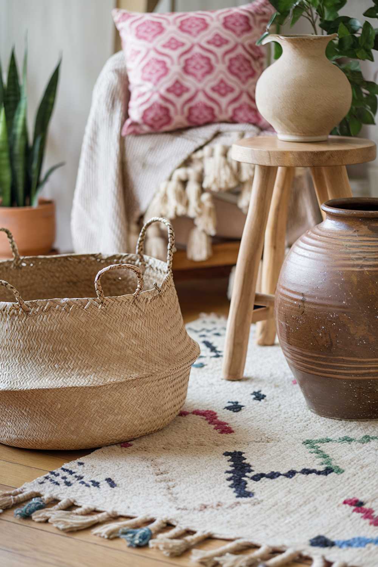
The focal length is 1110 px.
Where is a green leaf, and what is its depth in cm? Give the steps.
Location: (20, 141)
Edge pixels: (18, 205), (26, 46)
Size in the image = sqrt((26 - 18)**2 + (205 - 46)**2) = 159 px
Actual size ~ 44.9 cm
Distance from the camera = focal length * actual size / size in the image = 1110 * 44.9 / 159 = 313.5 cm
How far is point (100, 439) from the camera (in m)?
2.033
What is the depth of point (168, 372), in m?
2.056
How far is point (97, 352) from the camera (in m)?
2.006
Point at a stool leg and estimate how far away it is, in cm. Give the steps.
Location: (248, 273)
Edge pixels: (229, 378), (265, 165)
Size in the image = sqrt((265 - 229)**2 + (378 - 165)**2) = 216 px
Actual size ~ 45.7 cm
Distance from the camera = focal length * actual size / size in the image = 1110 * 45.7 / 216 = 234.8 cm
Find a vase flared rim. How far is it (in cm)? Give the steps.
Location: (304, 36)
Edge pixels: (271, 35), (336, 36)
Size in the image = sqrt((336 - 271)**2 + (36 - 35)**2) = 65 px
Actual size ~ 13.3 cm
Distance from the camera = focal length * actual size / size in the image = 1110 * 13.3 / 65 = 227.1 cm
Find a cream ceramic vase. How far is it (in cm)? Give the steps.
Location: (303, 90)
Edge pixels: (299, 36), (305, 141)
Size in the image = sqrt((305 - 299)**2 + (141 - 36)**2) = 105 px
Actual size ~ 21.6 cm
Distance from the camera = focal length * actual size / size in the image = 1110 * 21.6 / 105 = 228.3 cm
